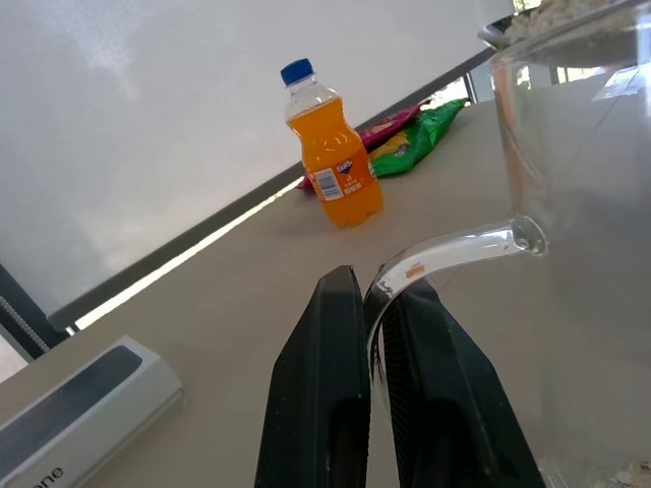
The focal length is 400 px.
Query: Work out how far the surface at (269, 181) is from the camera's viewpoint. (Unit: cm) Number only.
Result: 76.0
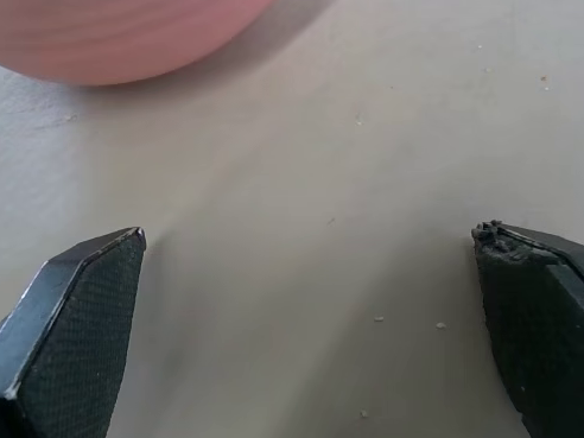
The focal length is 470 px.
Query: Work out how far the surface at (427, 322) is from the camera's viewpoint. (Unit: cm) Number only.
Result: 9.6
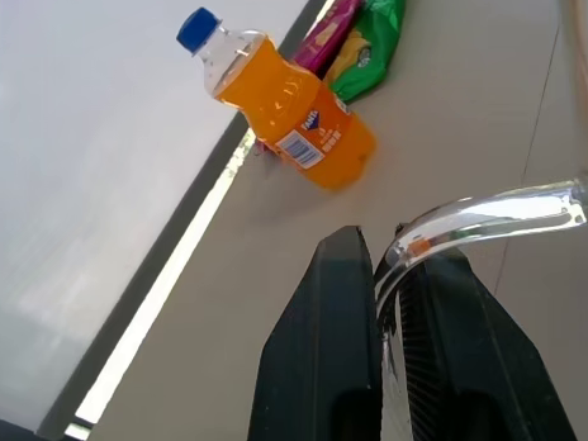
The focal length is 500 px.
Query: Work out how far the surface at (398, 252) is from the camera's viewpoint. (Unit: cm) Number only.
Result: 8.0
